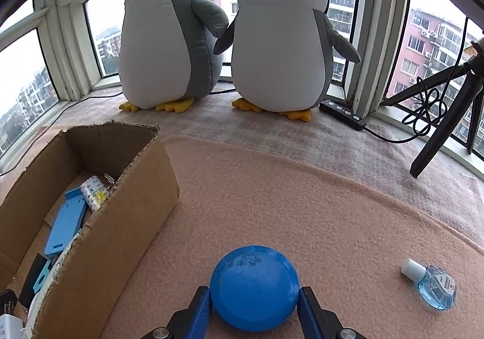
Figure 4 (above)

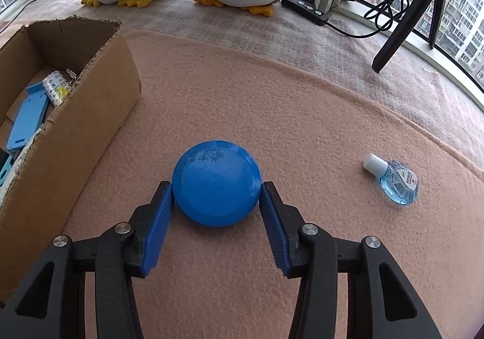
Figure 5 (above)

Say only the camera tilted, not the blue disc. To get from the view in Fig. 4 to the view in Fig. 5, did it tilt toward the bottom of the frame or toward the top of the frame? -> toward the bottom of the frame
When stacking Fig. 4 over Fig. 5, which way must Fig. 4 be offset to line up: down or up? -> up
